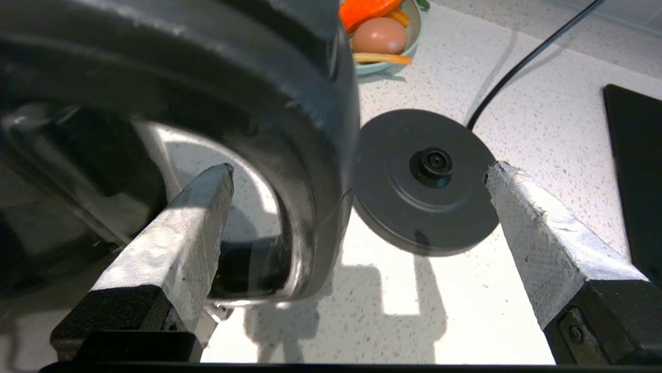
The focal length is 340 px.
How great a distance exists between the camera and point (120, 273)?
7.6 centimetres

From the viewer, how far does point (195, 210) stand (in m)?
0.098

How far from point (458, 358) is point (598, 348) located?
184mm

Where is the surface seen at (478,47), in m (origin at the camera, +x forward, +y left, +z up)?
(0.405, -0.178, 0.174)

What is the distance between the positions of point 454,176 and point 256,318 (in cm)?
19.2

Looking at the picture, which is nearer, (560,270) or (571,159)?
(560,270)

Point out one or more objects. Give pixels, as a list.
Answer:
- electric kettle [305, 104]

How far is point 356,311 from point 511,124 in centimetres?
25.8

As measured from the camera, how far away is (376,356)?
22.3 centimetres

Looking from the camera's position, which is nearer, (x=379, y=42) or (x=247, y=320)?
(x=247, y=320)

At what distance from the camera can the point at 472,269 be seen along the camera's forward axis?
0.869ft

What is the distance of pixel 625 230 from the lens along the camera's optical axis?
1.007ft

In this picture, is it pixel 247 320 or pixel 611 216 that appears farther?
pixel 611 216

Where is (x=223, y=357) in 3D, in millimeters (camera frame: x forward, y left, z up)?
(208, 67, -104)

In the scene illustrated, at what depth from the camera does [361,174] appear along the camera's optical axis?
10.81 inches

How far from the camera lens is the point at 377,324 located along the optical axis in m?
0.234

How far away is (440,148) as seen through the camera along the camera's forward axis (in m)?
0.296

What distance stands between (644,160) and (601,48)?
167 mm
